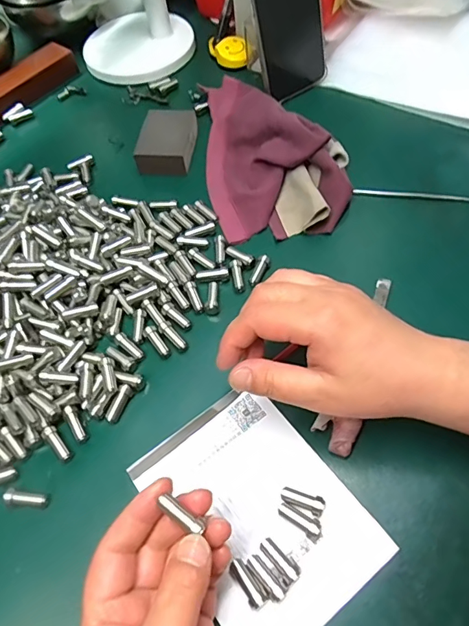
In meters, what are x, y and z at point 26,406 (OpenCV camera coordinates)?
(-0.146, 0.066, 0.319)

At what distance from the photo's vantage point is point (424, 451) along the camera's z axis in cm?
29.0

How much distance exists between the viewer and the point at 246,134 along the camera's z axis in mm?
431

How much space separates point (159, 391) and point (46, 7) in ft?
1.651

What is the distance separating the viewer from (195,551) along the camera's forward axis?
21.1cm

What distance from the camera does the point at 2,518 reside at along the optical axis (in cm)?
29.5

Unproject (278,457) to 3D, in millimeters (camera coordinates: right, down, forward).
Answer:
(29, 95, 298)

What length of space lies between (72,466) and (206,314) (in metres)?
0.146

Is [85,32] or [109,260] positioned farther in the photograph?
[85,32]

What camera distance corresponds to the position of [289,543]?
0.890 ft

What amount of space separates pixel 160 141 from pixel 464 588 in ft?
1.364

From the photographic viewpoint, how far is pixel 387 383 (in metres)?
0.240

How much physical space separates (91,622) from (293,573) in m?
0.110

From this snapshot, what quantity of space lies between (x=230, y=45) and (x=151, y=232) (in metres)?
0.272

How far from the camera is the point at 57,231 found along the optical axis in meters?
0.396

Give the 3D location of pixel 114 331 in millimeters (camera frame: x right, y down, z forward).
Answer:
(-92, 14, 349)

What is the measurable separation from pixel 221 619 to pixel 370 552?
93mm

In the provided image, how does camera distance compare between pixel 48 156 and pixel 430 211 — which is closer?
pixel 430 211

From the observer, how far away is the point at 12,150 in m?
0.498

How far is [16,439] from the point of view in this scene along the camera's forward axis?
0.314 metres

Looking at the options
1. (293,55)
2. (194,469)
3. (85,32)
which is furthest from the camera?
(85,32)

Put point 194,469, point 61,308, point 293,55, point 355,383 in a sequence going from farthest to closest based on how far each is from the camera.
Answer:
point 293,55, point 61,308, point 194,469, point 355,383

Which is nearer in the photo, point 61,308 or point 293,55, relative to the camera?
point 61,308
